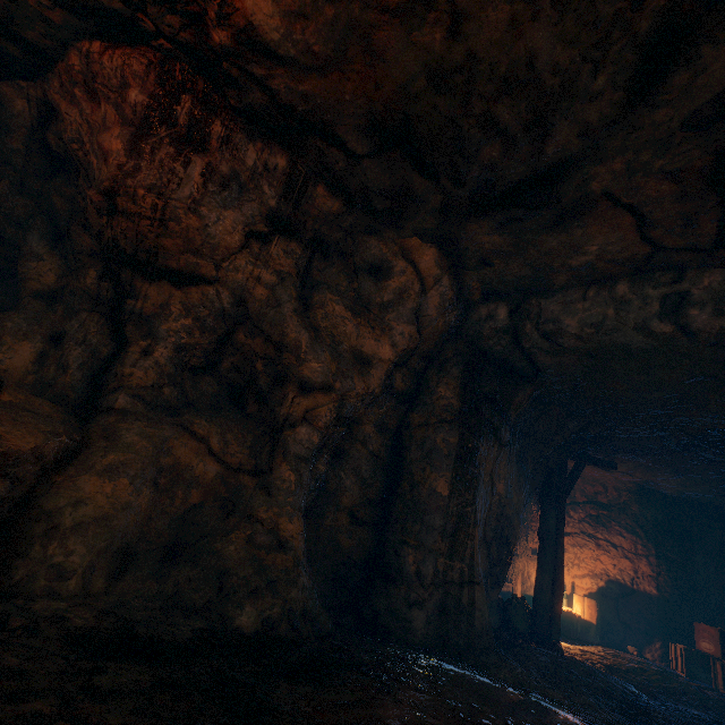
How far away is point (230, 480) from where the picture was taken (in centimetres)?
442

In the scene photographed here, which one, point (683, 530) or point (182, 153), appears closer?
point (182, 153)

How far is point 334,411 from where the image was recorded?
495 centimetres

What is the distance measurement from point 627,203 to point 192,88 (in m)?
5.03

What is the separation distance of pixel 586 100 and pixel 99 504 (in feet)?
18.2

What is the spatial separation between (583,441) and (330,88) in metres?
8.83

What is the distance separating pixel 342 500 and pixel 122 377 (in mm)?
3490

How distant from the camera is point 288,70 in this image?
328 centimetres

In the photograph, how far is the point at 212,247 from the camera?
4309 mm

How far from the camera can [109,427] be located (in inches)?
147

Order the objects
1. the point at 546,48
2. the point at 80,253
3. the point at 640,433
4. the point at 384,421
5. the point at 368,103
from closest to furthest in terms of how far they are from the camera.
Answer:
the point at 546,48 → the point at 368,103 → the point at 80,253 → the point at 384,421 → the point at 640,433

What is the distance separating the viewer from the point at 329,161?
412 centimetres

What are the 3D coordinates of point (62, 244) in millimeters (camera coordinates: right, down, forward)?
(-3971, -1569, 4805)

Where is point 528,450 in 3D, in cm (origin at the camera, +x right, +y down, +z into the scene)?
(372, 197, 812)

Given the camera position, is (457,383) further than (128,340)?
Yes

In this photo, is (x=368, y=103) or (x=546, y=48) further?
(x=368, y=103)

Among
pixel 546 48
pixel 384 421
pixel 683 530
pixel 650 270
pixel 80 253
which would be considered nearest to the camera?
pixel 546 48

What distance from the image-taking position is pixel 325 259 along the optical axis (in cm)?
549

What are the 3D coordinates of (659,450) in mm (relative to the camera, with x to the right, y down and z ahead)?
(6953, 2053, 8477)

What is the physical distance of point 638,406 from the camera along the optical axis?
6746mm

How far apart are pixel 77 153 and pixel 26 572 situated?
428cm

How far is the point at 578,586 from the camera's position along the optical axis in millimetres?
11625

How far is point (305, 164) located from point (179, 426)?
11.2ft
